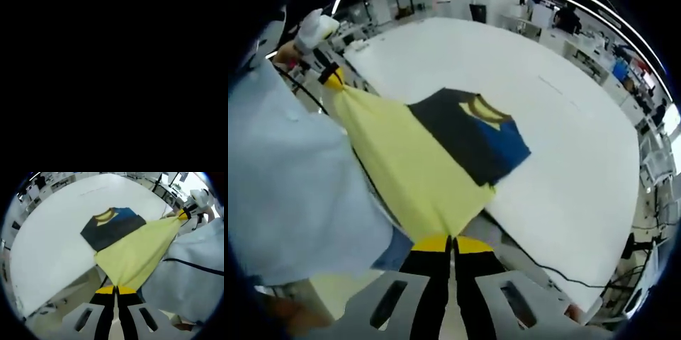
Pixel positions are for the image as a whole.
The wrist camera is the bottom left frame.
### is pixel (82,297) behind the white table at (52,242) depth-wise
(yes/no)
no

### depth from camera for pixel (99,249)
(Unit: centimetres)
31.6 cm

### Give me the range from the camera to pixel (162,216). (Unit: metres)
0.436 m

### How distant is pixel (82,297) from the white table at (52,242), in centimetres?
34.1 cm

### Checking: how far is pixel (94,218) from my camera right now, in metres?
0.365 m

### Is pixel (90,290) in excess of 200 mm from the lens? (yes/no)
yes

